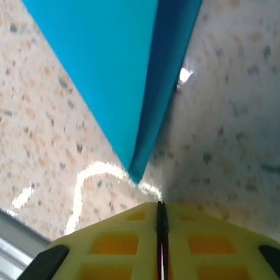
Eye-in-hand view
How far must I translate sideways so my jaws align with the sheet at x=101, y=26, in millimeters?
left 17
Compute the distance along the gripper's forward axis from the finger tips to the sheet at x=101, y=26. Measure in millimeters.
10
